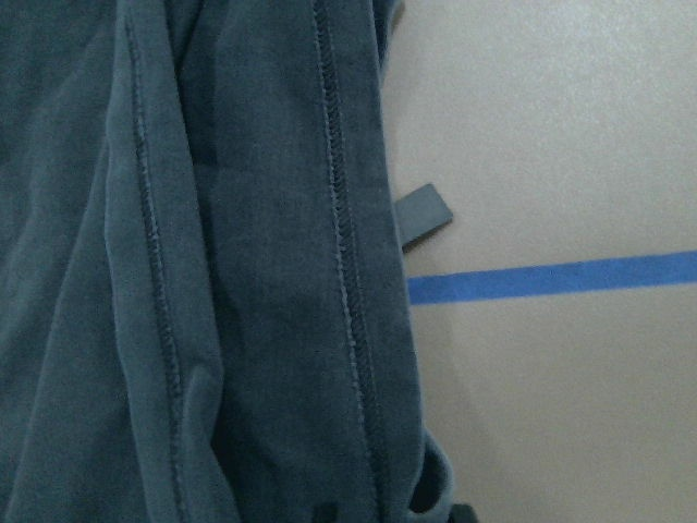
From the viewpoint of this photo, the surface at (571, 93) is 17.4 centimetres away.
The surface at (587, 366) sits 16.2 centimetres from the camera.
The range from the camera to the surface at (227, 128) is 18.1 centimetres.
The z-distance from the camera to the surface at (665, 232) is 16.1 centimetres.
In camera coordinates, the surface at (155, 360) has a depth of 16.0 centimetres.
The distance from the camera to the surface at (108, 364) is 17.2 centimetres.
